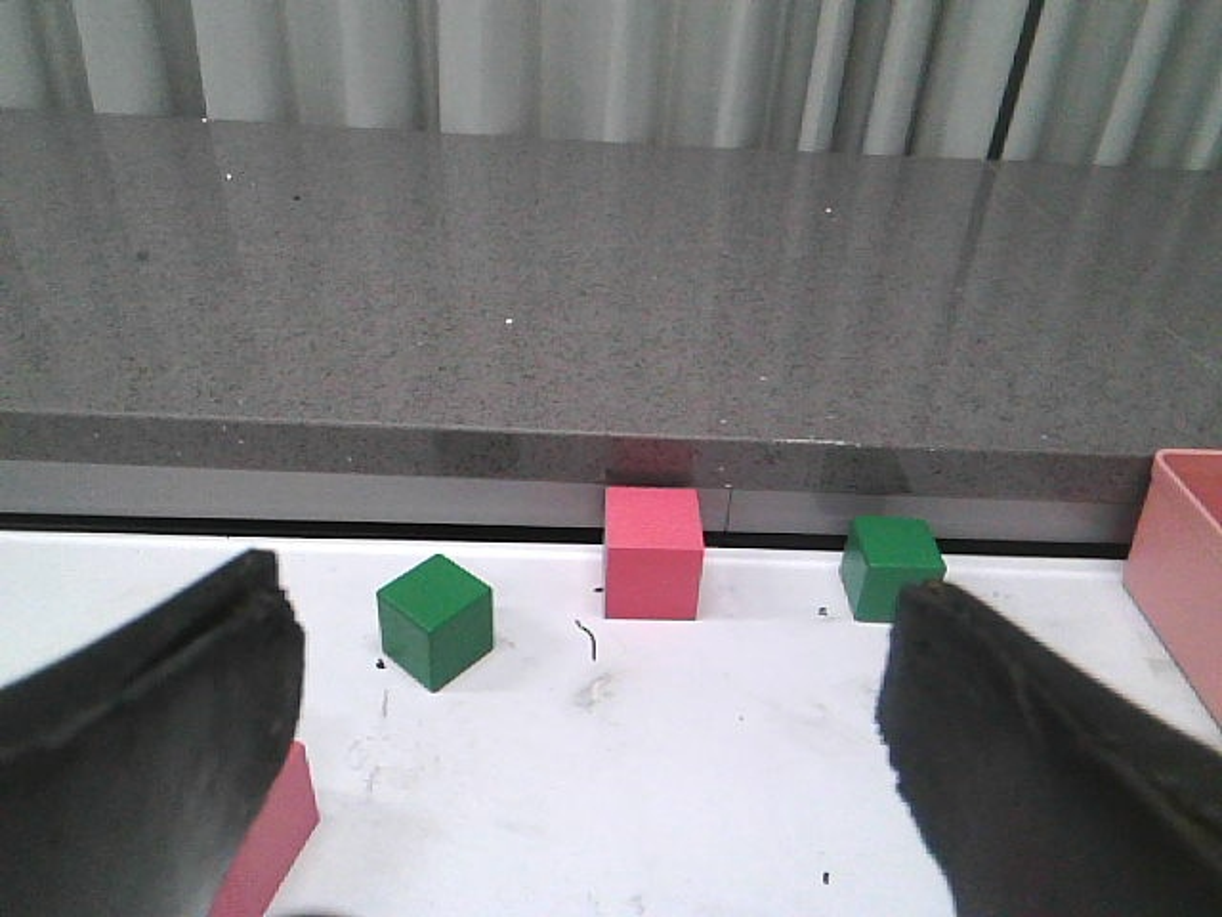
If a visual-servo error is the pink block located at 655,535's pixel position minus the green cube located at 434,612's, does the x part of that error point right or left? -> Right.
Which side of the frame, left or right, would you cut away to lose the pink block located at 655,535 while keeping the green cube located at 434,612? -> Right.
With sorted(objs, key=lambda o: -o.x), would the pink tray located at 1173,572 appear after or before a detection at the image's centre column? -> Before.
